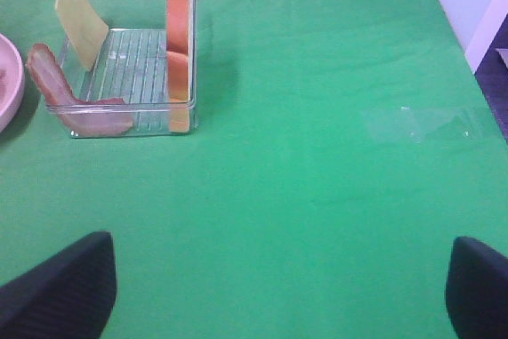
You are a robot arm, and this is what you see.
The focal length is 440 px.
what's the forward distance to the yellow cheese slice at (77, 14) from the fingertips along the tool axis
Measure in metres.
About 0.39 metres.
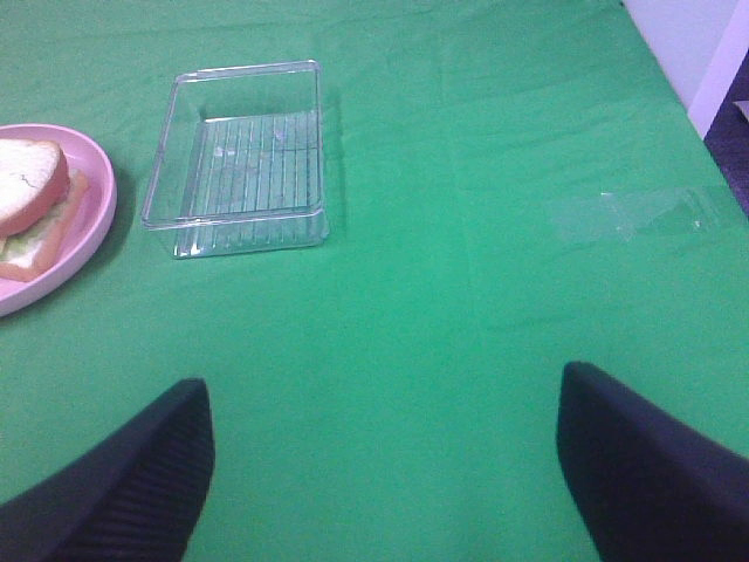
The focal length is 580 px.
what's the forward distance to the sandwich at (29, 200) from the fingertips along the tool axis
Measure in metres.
About 0.33 metres.
